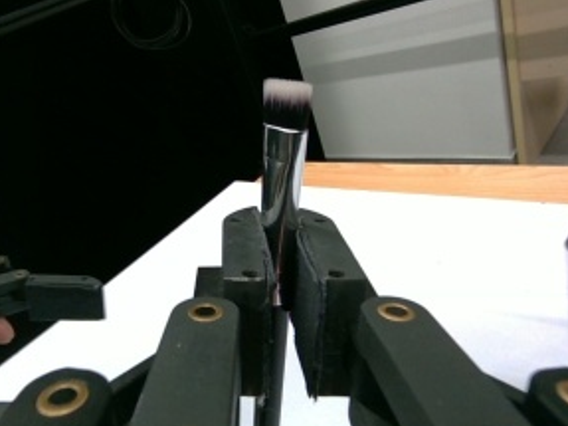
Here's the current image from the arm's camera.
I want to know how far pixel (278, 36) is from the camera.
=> Around 1.40 m
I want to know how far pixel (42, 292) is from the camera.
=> Around 0.21 m
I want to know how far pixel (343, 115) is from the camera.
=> Around 1.76 m
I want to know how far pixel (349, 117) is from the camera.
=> Around 1.75 m
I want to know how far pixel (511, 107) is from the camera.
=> Around 1.39 m
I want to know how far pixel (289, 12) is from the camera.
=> Around 1.50 m
